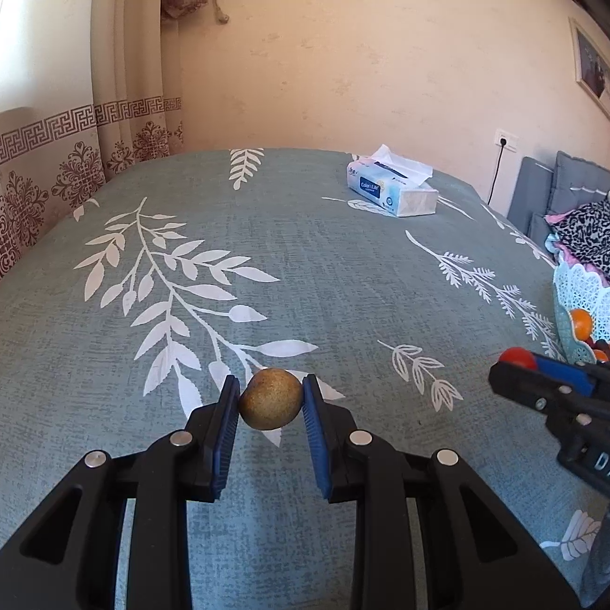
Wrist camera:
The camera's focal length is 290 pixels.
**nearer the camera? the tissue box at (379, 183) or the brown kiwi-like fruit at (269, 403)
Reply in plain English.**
The nearer to the camera, of the tissue box at (379, 183) and the brown kiwi-like fruit at (269, 403), is the brown kiwi-like fruit.

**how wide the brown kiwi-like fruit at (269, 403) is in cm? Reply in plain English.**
The physical width of the brown kiwi-like fruit at (269, 403) comes out to 2.3 cm.

